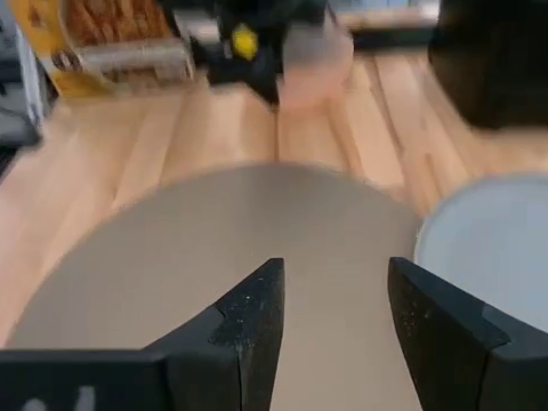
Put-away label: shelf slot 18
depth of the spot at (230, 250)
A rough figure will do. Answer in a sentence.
The distance from the camera to the spot at (230, 250) is 354 mm.
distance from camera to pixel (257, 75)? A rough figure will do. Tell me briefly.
The camera sees pixel (257, 75) at a depth of 335 mm.
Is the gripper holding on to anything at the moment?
No, its two black fingers are open with nothing between them.
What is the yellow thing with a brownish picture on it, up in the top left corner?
Some kind of food package
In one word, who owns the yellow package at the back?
Unknown
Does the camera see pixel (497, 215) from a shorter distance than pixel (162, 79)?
yes
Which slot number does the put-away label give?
Slot 18
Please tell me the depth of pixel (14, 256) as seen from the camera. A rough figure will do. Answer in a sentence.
From where the picture was taken, pixel (14, 256) is about 381 mm away.
